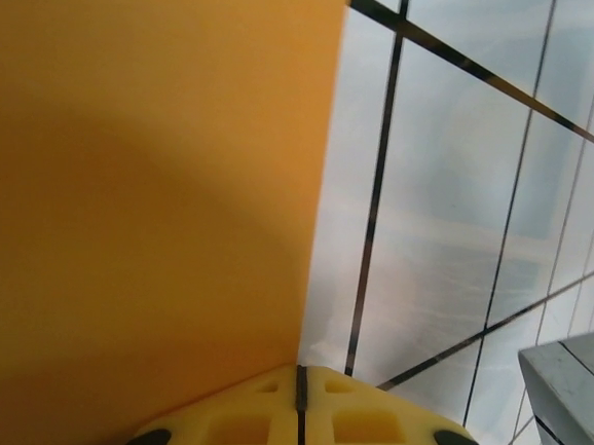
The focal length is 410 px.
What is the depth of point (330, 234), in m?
0.09
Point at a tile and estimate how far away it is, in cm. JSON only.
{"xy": [456, 132], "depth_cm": 12.4}
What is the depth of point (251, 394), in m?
0.08
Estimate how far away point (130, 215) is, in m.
0.06
